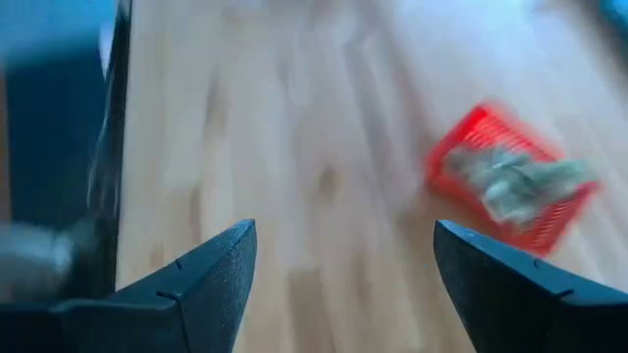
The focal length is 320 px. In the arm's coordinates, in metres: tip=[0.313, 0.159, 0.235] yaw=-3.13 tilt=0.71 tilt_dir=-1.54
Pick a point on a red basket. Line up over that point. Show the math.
Red basket: pixel (487, 128)
Where the gripper would land: (333, 274)
Gap right in the image ≈ 0.175 m
Gap up in the image ≈ 0.154 m
Image right, in the arm's axes = (cos(yaw), sin(yaw)) = (cos(-3.13), sin(-3.13)) = (-1.000, -0.012)
Image up, in the arm's axes = (-sin(yaw), cos(yaw)) = (0.012, -1.000)
Move = gap right × image right + gap up × image up = 0.175 × (-1.000, -0.012) + 0.154 × (0.012, -1.000) = (-0.173, -0.156) m
Goal = tip + move = (0.313, 0.159) + (-0.173, -0.156) = (0.140, 0.003) m
Length of the move = √((-0.173)² + (-0.156)²) = 0.233 m
Lined up before moving (within 0.02 m)? 0.233 ≥ 0.02, so no
